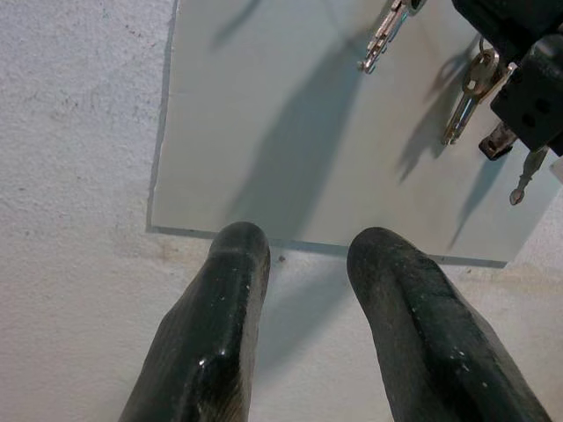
### What's the camera-distance offset of the spot at (x=371, y=144) beyond the spot at (x=148, y=64)? (Unit: cm)
roughly 5.1 cm

### Give me the range from the camera to the spot at (x=65, y=215). (Unit: cm)
roughly 20.6 cm

### What's the distance from my viewpoint to the spot at (x=35, y=271)? (Unit: cm)
roughly 21.9 cm

### The spot at (x=194, y=134) is how far from the camera? (Unit: cm)
roughly 20.0 cm

### Estimate how far the spot at (x=194, y=134) lies from the spot at (x=65, y=215) in the physical scene. (Unit: cm)
roughly 8.9 cm

### Find the distance between the spot at (x=83, y=83) and the camera. (Unit: cm)
roughly 17.6 cm

### Tell me the distance between the camera and the spot at (x=252, y=155). (Unit: cm)
roughly 21.4 cm

### Kindly provide the distance between the spot at (x=371, y=144) and the spot at (x=35, y=271). (Unit: cm)
roughly 22.4 cm

